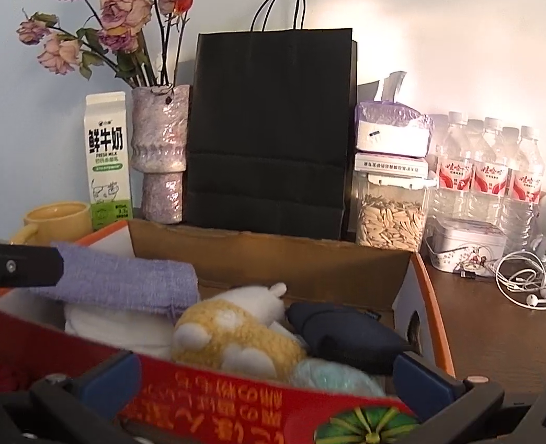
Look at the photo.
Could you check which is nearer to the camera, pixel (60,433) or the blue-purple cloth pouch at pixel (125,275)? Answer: Pixel (60,433)
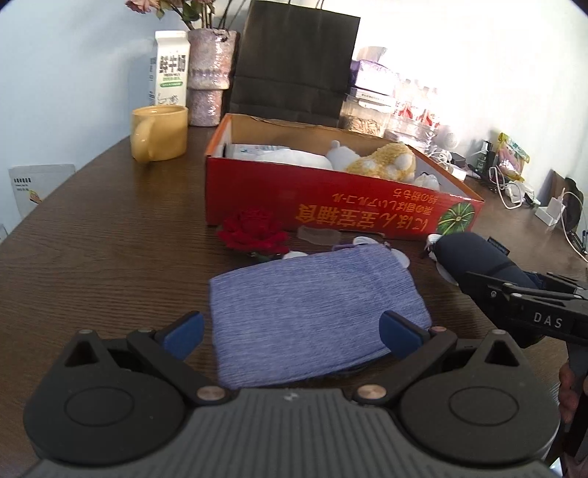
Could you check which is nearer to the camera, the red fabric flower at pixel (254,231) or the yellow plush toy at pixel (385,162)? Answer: The red fabric flower
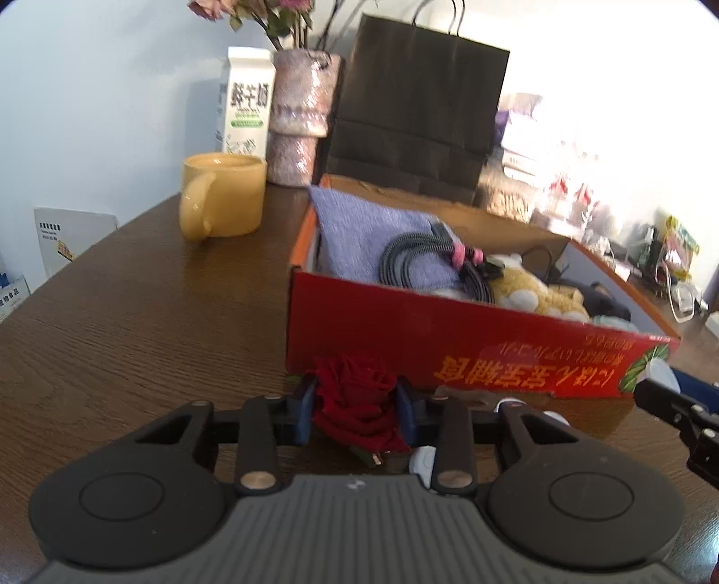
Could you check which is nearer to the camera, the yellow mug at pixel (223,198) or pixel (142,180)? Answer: The yellow mug at pixel (223,198)
